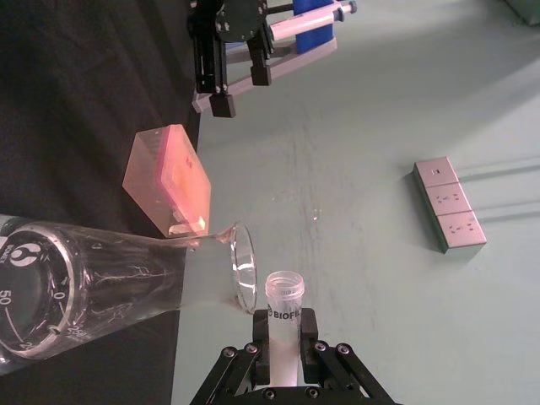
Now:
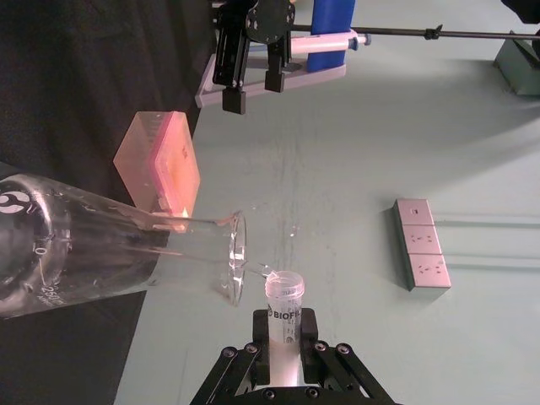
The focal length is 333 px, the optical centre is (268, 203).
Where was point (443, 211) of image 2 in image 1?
[467, 165]
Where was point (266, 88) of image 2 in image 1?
[254, 83]
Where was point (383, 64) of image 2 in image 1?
[377, 26]
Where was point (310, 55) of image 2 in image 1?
[297, 36]
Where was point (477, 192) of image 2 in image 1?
[499, 139]
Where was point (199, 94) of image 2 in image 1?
[195, 100]
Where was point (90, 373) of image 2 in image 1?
[142, 388]
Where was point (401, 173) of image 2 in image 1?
[415, 135]
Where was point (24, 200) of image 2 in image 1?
[36, 250]
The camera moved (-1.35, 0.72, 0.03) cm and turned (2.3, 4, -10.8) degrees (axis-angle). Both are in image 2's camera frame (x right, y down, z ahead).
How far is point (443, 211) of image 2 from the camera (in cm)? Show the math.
Same point in image 1: (467, 165)
Lens distortion: small
With the camera's turn undone = (467, 165) rotated by (-2.3, -4, 10.8) degrees = (439, 214)
Parallax in x = 439 - 443 = -4 px, too small to triangulate
Estimated depth ≈ 92.6 cm
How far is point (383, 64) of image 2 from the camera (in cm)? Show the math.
Same point in image 1: (377, 26)
Lens distortion: small
With the camera's turn undone = (377, 26) rotated by (-2.3, -4, 10.8) degrees = (379, 67)
Parallax in x = 379 - 383 = -4 px, too small to triangulate
Estimated depth ≈ 132.5 cm
